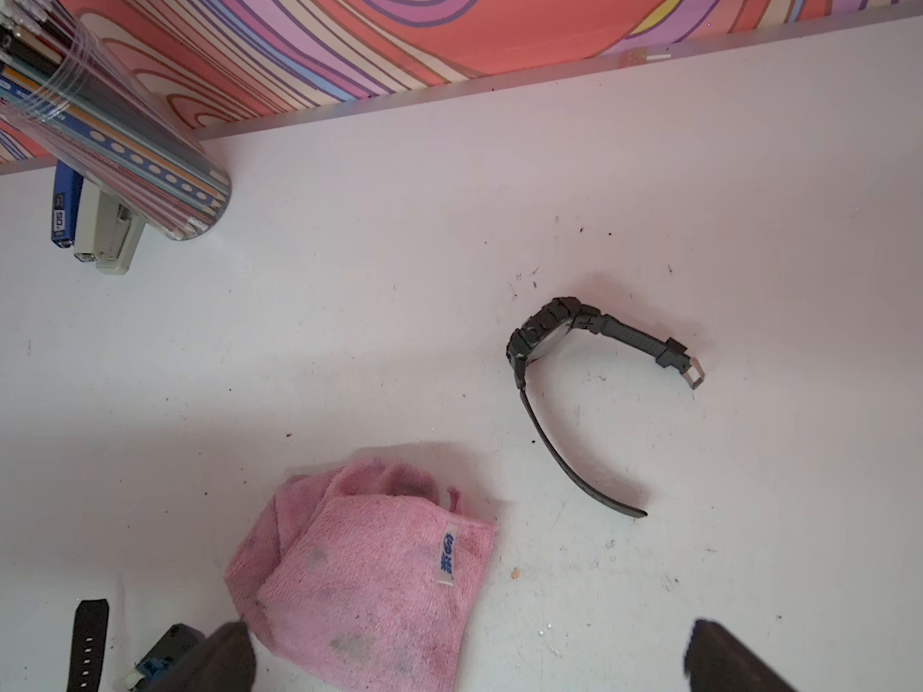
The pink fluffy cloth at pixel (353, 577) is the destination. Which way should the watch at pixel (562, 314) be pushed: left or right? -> left
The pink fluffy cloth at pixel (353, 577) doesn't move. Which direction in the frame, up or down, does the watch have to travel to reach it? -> down
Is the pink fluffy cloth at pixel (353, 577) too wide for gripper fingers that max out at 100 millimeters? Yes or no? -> yes
